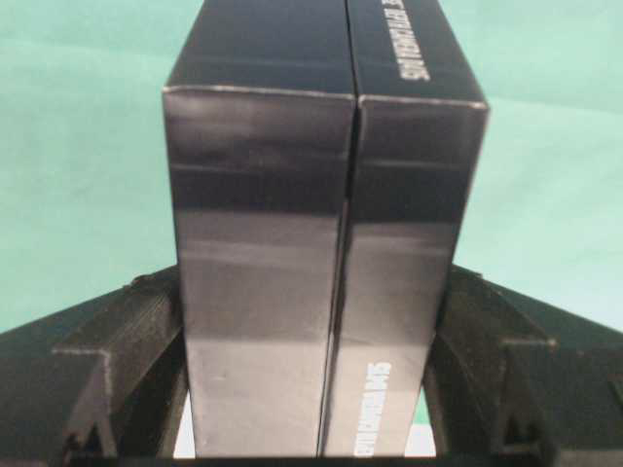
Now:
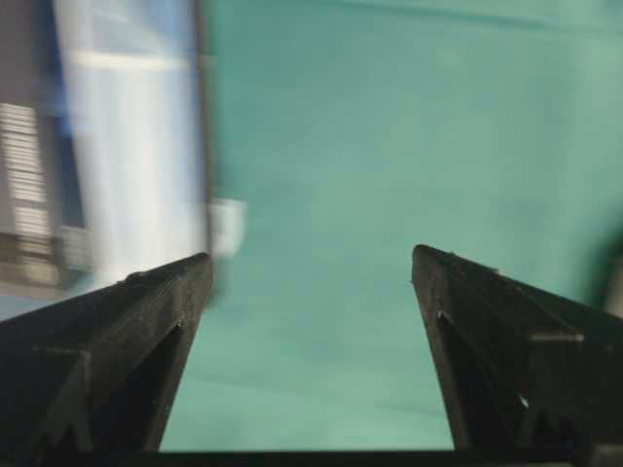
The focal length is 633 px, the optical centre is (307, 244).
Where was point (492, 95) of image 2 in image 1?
out of view
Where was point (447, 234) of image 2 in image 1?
out of view
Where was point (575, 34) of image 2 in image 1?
out of view
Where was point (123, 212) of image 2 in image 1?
out of view
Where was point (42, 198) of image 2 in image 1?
out of view
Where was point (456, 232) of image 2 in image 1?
out of view
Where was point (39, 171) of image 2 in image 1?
out of view
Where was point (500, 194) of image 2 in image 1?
out of view
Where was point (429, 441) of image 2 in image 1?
out of view
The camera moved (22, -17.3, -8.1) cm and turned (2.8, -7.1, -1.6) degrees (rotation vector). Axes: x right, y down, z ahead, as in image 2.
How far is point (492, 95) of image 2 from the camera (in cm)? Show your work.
In image 1: out of view, so can't triangulate
Depth ≈ 33.0 cm
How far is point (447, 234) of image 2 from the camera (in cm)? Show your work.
In image 1: out of view, so can't triangulate
Depth ≈ 36.1 cm
